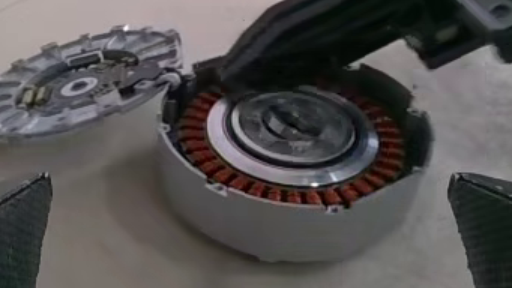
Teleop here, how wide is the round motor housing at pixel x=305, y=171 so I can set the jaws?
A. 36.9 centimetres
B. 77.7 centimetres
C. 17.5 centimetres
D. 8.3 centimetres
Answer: D
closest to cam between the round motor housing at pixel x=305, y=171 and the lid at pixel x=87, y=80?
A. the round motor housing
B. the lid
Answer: A
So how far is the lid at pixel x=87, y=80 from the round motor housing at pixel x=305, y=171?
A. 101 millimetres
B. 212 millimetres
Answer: A
